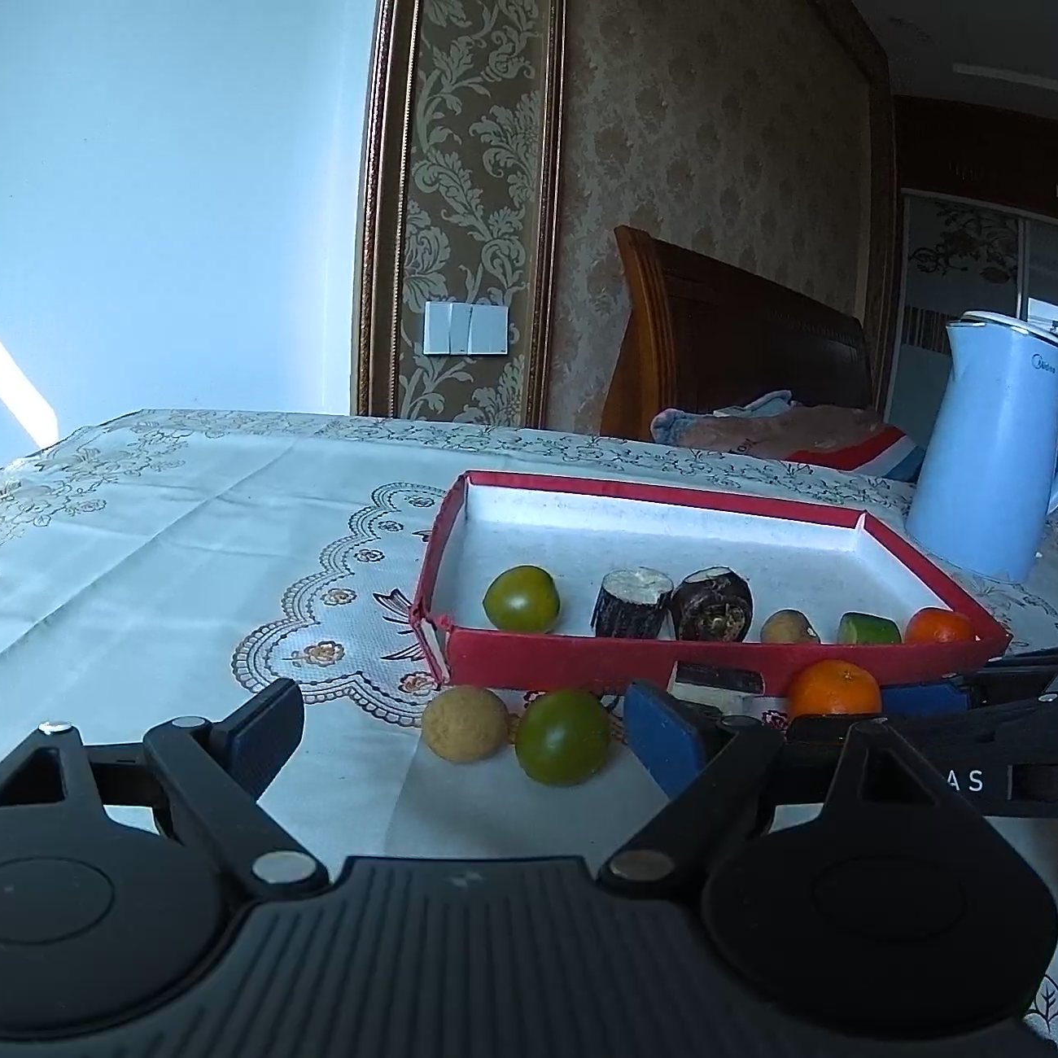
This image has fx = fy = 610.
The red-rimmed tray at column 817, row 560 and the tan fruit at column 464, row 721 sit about thirty-two centimetres from each other.
